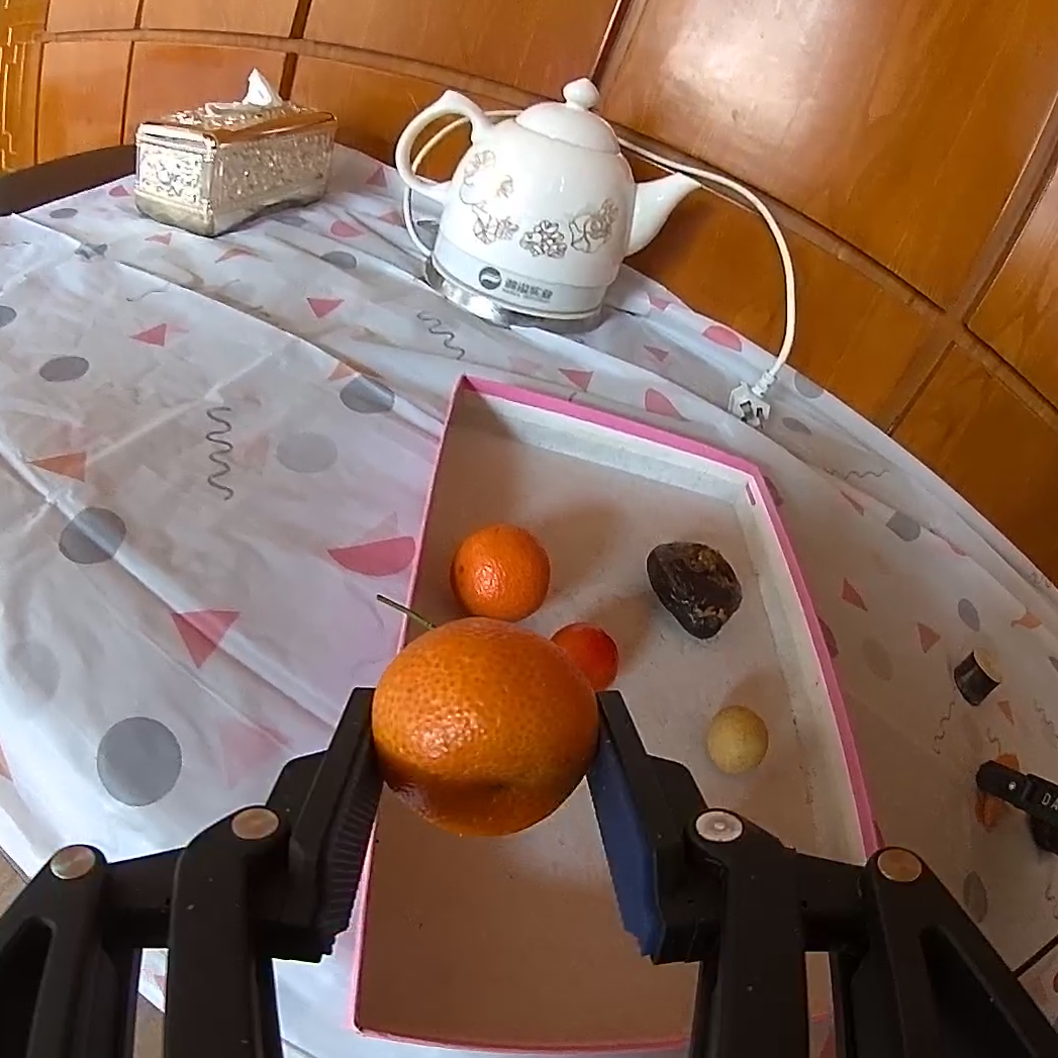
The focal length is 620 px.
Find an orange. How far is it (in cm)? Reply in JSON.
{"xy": [485, 720], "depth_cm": 9.1}
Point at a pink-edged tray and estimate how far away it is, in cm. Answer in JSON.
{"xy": [496, 944], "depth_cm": 16.1}
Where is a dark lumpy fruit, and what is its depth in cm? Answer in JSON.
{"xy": [692, 579], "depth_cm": 26.6}
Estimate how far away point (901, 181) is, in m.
0.37
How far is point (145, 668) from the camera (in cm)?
19.2
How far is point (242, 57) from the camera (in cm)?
56.8
